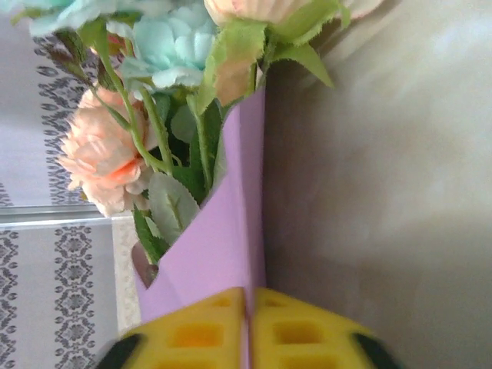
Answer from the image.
Input: Depth to the flowers at (99,165), please. Roughly is fine. Don't use digits.
Output: Seventeen centimetres
Input: distance left right from fingers to the flowers at (99,165)? Roughly is fine. Don't use digits.
Output: Eight centimetres left
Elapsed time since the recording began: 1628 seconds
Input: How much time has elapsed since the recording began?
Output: 1628 seconds have elapsed since the recording began.
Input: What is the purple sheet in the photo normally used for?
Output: It is normally used to wrap and present a bouquet.
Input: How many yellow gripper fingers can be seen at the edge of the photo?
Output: Two yellow gripper fingers can be seen.
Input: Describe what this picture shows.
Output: A bouquet of peach and pale blue-green flowers in a purple wrapper lies on a beige surface, with a yellow gripper at the edge and a grey patterned background.
